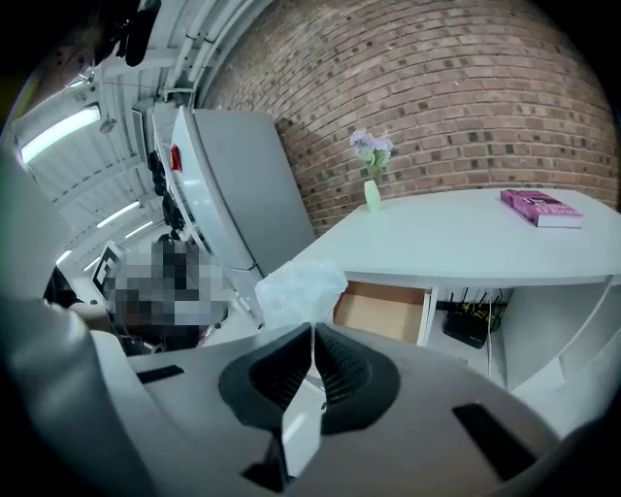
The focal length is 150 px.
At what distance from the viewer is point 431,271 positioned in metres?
0.210

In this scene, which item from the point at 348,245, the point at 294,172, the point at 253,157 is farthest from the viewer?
the point at 294,172

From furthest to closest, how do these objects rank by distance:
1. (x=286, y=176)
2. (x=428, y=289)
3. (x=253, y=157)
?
(x=286, y=176)
(x=253, y=157)
(x=428, y=289)

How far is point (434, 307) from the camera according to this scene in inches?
11.08

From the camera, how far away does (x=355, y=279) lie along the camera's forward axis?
1.055 ft

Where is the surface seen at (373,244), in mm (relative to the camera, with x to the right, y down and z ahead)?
(164, -14, 369)

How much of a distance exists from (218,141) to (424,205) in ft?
3.253

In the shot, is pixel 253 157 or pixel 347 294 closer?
pixel 347 294

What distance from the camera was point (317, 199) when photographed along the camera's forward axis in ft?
3.383

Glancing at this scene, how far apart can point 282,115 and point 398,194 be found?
3.103 ft

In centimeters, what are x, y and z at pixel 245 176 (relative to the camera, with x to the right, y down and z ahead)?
(-34.6, -38.8, 69.1)

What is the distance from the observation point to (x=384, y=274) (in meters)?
0.263

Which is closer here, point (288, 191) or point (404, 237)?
point (404, 237)

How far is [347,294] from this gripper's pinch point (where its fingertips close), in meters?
0.477

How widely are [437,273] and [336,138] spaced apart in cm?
87.6

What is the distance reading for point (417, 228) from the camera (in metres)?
0.357

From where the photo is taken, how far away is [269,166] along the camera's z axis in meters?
0.802

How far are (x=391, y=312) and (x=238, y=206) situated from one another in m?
0.790

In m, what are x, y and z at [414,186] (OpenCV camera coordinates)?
(0.542, -0.327, 0.637)

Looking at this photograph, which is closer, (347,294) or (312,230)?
(347,294)

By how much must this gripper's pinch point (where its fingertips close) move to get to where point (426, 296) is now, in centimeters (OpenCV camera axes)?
(29.2, 6.4, 19.1)

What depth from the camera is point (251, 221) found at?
2.387 feet

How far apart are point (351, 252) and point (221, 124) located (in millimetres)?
891

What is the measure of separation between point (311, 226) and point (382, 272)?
34.85 inches

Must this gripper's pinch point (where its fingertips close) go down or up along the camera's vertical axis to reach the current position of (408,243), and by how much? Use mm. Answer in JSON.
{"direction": "up", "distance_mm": 68}

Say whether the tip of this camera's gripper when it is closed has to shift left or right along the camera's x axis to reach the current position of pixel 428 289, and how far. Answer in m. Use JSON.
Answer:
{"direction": "right", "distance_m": 0.283}

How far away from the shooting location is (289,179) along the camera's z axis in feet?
3.061
